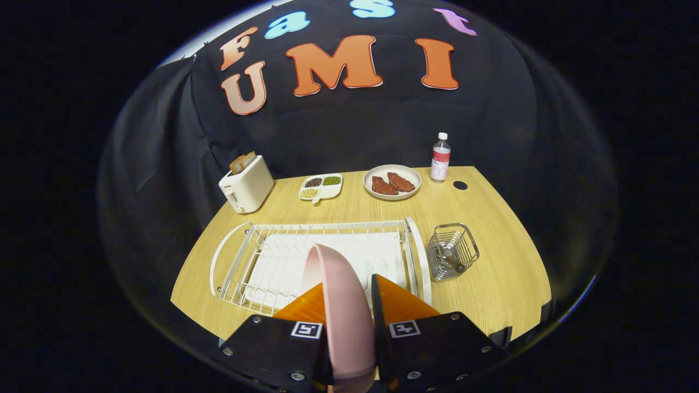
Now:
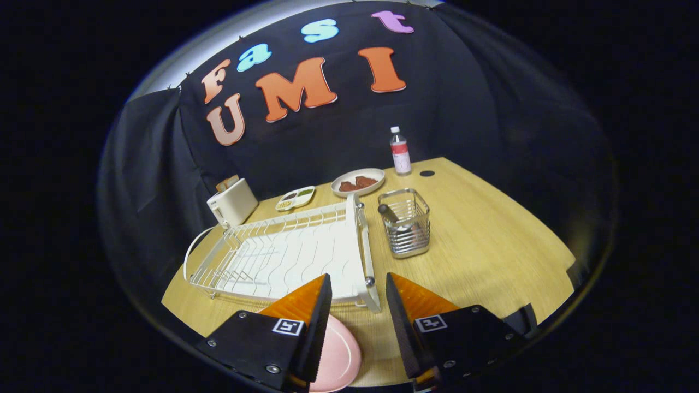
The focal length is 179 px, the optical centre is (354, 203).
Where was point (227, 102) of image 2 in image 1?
[248, 70]
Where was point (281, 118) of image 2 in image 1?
[312, 94]
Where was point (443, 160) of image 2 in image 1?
[474, 170]
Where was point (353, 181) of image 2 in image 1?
[385, 178]
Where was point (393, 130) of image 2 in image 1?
[440, 136]
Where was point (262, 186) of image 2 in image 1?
[280, 163]
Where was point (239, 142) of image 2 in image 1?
[257, 112]
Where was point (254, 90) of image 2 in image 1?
[283, 59]
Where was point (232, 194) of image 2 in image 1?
[249, 177]
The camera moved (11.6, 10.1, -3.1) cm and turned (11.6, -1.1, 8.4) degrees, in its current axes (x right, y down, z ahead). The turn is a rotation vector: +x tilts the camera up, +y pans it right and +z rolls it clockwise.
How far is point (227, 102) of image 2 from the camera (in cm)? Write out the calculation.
In image 1: (248, 70)
Lens distortion: too large to triangulate
Depth by eye ≈ 58.5 cm
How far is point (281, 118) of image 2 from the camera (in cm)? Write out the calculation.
In image 1: (312, 94)
Lens distortion: too large to triangulate
Depth by eye ≈ 65.9 cm
